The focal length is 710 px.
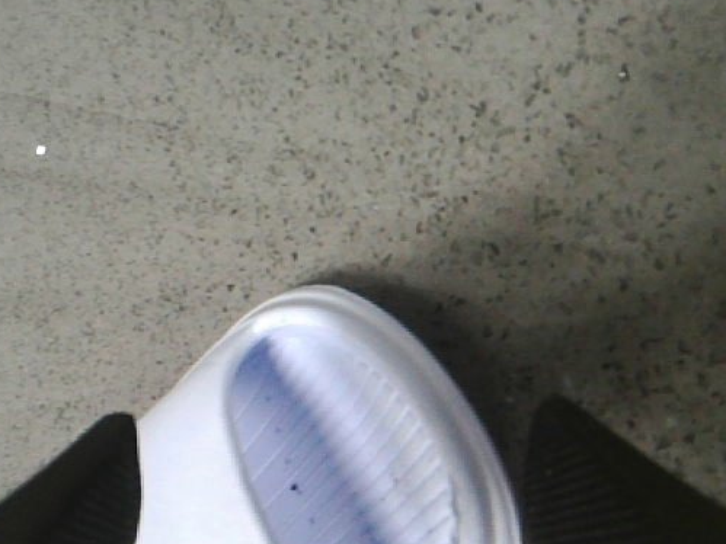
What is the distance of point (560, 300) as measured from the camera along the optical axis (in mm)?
158

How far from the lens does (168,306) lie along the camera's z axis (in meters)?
0.255

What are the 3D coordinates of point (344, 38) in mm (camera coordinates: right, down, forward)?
(-5, -66, 202)

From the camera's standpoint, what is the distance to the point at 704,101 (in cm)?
14.0

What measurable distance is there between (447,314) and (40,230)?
22.6cm

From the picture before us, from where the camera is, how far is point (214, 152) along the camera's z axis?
0.240 meters

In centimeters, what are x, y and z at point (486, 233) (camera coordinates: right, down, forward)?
(2.9, -0.9, 17.0)

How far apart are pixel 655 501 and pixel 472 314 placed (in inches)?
3.55

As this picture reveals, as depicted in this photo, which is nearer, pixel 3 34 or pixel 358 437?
pixel 358 437

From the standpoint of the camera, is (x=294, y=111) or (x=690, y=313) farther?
(x=294, y=111)

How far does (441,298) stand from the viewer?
0.584 ft

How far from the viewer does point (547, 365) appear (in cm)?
15.9

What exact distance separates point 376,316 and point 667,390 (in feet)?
0.198

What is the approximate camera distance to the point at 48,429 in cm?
31.1

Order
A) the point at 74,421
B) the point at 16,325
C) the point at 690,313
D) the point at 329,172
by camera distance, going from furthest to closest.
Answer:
the point at 16,325, the point at 74,421, the point at 329,172, the point at 690,313

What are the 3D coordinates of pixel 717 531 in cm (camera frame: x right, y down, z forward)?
(3.7, 2.7, 7.7)

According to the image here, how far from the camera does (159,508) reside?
0.174m

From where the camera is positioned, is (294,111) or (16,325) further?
(16,325)

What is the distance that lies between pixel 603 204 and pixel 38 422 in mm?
269

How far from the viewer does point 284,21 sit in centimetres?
21.8

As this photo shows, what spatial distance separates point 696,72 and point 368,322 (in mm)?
82

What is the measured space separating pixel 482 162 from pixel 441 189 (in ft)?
0.043

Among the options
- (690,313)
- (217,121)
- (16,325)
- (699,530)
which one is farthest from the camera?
(16,325)
